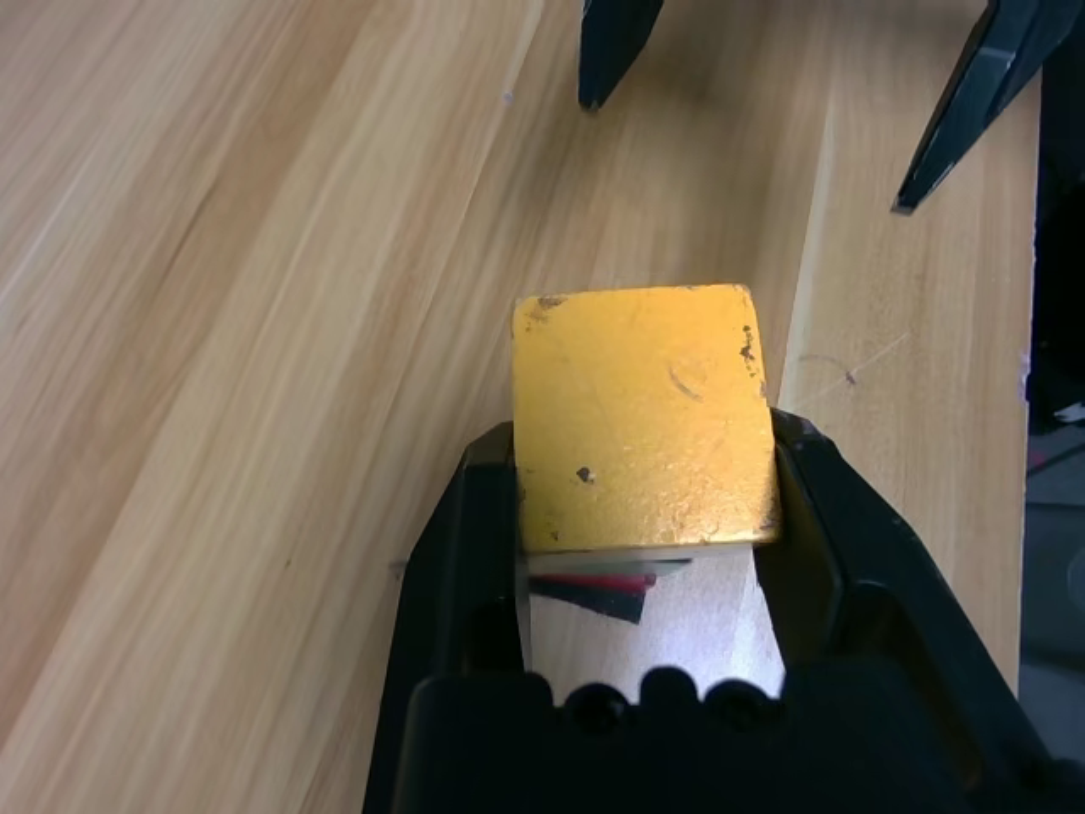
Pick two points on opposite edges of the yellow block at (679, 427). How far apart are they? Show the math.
Actual size: about 4.0 cm
Edges: (514, 438), (771, 421)
Size in pixels = sqrt((771 - 514)^2 + (438 - 421)^2) = 258 px
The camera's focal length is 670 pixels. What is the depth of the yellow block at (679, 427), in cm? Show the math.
Distance = focal length * actual size / size in pixels = 670 * 4.0 / 258 = 10.4 cm
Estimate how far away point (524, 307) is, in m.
0.114
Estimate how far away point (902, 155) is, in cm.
28.3
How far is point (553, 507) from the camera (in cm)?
10.3
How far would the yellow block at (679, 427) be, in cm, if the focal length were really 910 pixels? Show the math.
Distance = focal length * actual size / size in pixels = 910 * 4.0 / 258 = 14.1 cm
